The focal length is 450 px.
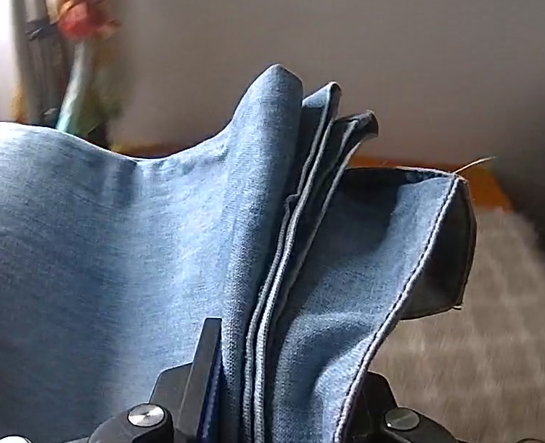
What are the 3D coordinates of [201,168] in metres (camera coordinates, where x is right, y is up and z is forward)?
(-0.028, 0.021, 0.177)

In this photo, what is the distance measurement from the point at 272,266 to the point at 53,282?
0.093 meters

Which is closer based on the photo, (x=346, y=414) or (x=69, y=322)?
(x=346, y=414)

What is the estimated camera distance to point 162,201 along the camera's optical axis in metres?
0.178

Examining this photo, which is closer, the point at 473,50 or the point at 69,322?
the point at 69,322

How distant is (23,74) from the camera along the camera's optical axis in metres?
0.331

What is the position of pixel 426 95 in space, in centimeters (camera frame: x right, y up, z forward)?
(16.0, 13.0, 43.4)

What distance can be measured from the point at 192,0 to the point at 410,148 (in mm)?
277

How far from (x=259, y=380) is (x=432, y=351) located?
9.28 inches

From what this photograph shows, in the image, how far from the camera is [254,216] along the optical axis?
0.429 ft

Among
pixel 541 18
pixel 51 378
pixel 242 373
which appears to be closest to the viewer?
pixel 242 373

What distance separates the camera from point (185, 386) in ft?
0.304

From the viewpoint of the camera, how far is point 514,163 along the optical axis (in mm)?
483

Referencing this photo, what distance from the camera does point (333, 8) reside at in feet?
1.241

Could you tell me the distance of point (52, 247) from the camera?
0.540 feet

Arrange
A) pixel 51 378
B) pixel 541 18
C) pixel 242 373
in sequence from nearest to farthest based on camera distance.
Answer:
pixel 242 373 → pixel 51 378 → pixel 541 18

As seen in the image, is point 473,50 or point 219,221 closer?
point 219,221

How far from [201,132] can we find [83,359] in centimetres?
34.9

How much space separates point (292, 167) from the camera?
5.72 inches

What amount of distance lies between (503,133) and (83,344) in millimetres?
479

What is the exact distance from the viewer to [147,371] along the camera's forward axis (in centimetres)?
13.2

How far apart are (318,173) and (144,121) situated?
354 mm

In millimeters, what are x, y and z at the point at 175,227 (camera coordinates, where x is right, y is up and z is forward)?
(-37, -2, 167)
